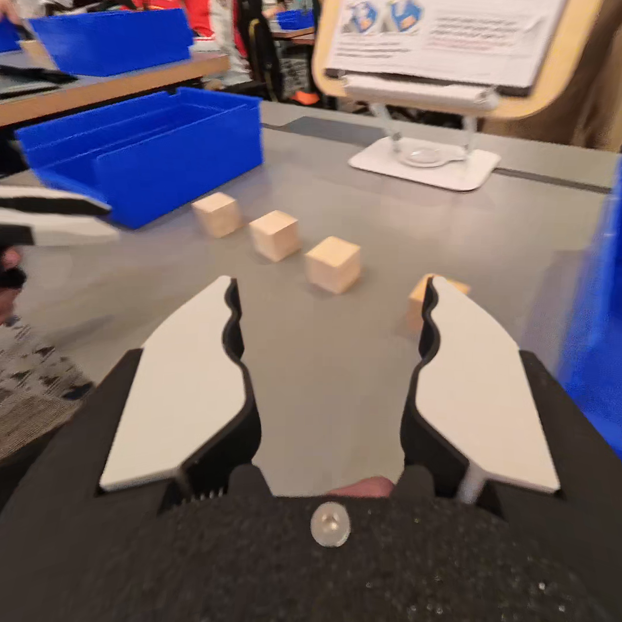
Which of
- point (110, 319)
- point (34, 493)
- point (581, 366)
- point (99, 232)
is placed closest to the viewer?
point (34, 493)

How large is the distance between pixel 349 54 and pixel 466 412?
21.36 inches

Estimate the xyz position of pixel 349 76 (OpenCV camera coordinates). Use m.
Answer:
(0.055, -0.328, 0.439)

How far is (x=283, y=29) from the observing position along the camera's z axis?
8.638ft

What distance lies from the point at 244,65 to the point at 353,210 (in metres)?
1.366

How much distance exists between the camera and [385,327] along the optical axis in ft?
0.986

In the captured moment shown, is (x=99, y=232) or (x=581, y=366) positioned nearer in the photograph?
(x=581, y=366)

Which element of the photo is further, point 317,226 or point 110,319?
point 317,226

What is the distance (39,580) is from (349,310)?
0.283 meters

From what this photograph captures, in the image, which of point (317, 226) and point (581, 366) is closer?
point (581, 366)

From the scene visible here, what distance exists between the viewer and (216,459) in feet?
0.224

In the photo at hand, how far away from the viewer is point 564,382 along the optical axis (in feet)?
0.601

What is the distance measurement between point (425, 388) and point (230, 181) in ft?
1.833

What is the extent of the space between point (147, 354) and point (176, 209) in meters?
0.465

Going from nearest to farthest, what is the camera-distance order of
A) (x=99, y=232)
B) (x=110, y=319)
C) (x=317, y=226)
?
(x=99, y=232)
(x=110, y=319)
(x=317, y=226)

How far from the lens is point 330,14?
1.494 ft

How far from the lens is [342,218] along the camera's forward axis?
17.40 inches

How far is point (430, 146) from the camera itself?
579mm

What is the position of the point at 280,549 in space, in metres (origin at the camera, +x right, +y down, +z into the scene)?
(-0.004, 0.034, 0.048)

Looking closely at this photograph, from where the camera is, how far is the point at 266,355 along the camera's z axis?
0.292 metres

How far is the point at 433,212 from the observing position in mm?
435

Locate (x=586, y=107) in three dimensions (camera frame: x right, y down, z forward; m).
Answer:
(1.143, -0.846, 1.227)

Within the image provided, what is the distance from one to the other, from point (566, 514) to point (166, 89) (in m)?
1.072
